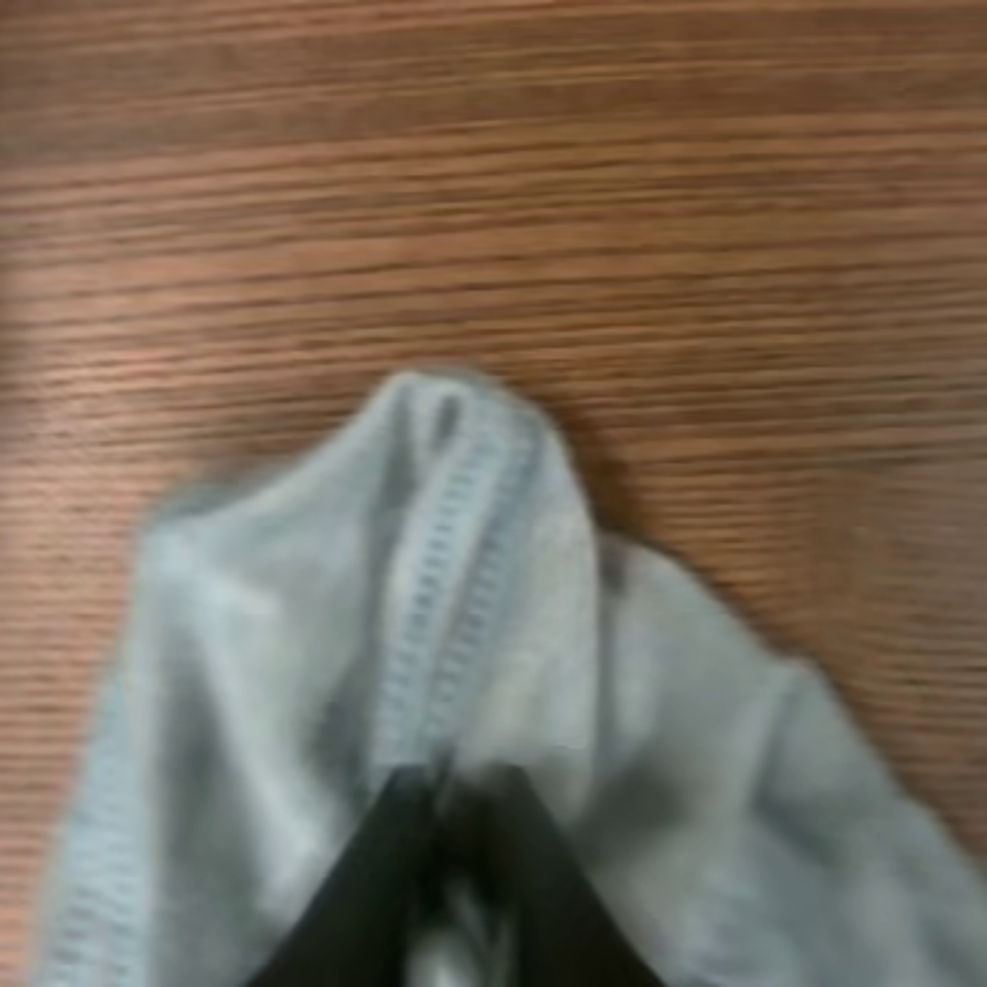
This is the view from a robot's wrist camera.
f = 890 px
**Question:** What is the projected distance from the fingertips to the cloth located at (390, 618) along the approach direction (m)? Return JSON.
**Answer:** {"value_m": 0.028}

